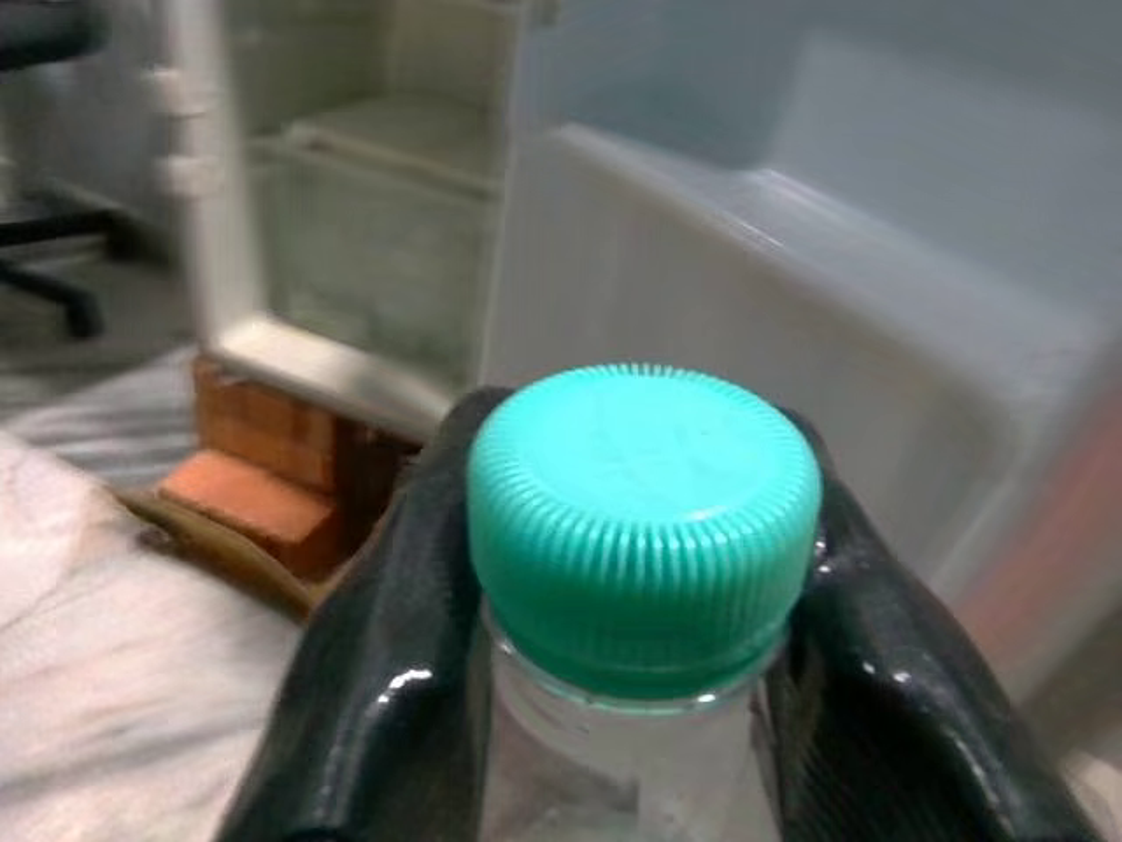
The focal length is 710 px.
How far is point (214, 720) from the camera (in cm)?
74.7
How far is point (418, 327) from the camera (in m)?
0.84
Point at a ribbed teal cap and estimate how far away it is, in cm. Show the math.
Location: (644, 499)
Edge pixels: (470, 531), (814, 531)
Size in pixels = 814 − 470 = 344 px
Physical size ≈ 3.0 cm
Distance = focal length × physical size / size in pixels = 710 × 3.0 / 344 = 6.2 cm
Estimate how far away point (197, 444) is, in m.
1.05
